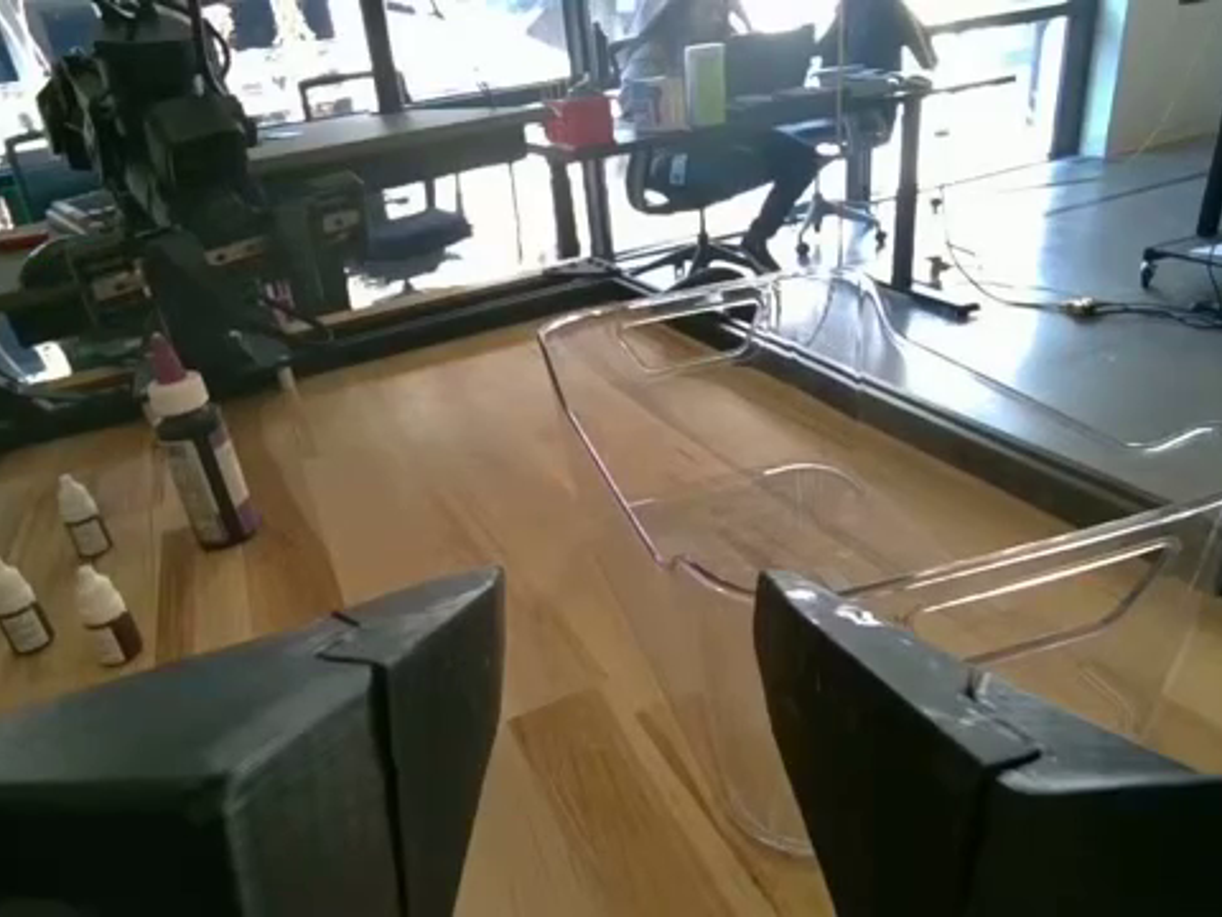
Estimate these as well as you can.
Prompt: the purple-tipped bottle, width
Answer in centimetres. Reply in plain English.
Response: 3.2cm wide.

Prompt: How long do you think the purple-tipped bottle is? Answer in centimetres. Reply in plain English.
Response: Approximately 11.7cm.

